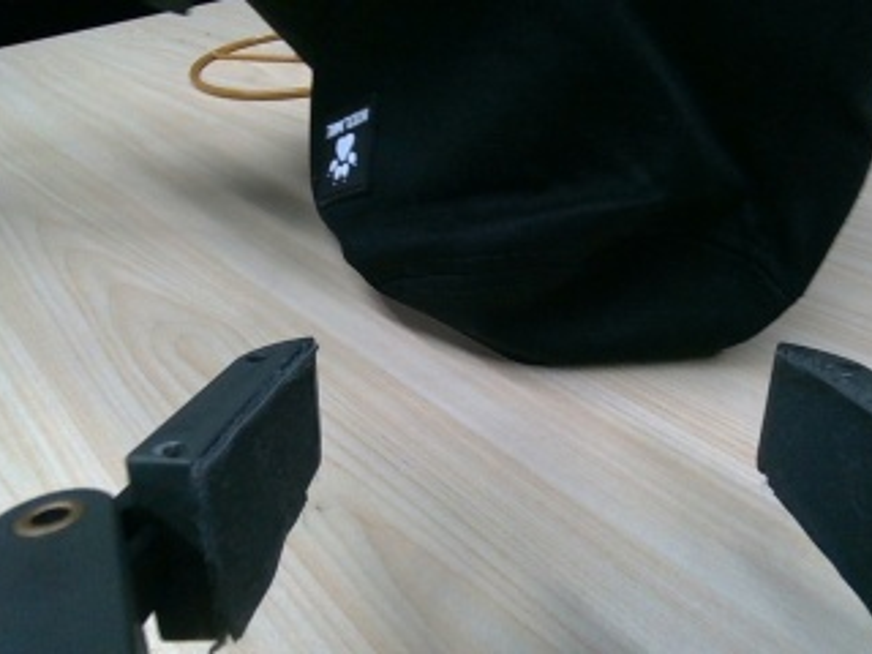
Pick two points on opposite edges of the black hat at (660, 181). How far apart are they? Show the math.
True size ≈ 16.0 cm
Edge pixels: (314, 181), (862, 181)
Size in the image = 862 - 314 = 548 px
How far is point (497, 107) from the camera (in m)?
0.155
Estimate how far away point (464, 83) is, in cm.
15.8
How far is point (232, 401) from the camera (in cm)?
7.3
